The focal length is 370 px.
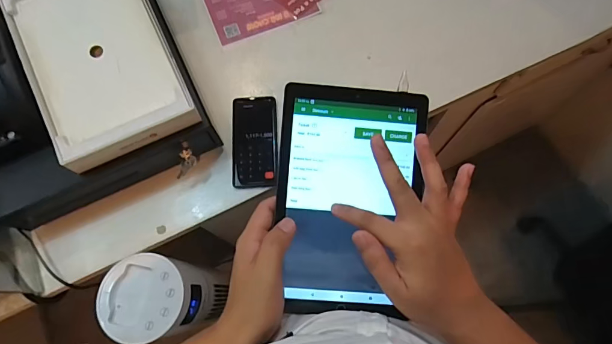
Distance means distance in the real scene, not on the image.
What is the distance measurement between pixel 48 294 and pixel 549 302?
1.44 meters

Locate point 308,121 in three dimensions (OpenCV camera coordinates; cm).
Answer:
(0.3, -5.5, 40.2)

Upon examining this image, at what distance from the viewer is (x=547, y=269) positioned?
128.0 centimetres

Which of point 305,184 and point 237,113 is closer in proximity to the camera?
point 305,184

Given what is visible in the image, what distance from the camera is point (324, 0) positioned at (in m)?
0.74

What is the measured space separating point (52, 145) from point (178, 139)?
163 mm

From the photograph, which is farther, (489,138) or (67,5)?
(489,138)

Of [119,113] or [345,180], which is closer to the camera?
[345,180]

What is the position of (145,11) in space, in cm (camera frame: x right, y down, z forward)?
(-24.6, -24.5, 56.4)

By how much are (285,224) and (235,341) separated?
112 mm

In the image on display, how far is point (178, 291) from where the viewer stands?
0.57 metres

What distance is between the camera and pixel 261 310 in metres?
0.33

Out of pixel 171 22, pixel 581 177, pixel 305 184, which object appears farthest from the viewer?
pixel 581 177

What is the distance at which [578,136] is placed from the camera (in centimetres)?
133.9

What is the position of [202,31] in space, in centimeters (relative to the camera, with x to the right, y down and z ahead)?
(-20.5, -27.7, 72.7)

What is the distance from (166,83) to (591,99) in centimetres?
135.8

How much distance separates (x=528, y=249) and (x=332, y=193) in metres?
1.23

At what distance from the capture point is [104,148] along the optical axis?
51.3 centimetres

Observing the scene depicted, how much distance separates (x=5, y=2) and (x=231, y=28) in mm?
346

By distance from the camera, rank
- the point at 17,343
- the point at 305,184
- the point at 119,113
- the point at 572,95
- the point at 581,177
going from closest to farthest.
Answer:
1. the point at 305,184
2. the point at 119,113
3. the point at 17,343
4. the point at 572,95
5. the point at 581,177

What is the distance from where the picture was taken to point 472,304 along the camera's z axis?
0.34 m

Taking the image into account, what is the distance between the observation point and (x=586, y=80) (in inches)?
47.25

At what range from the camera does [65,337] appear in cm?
128.2
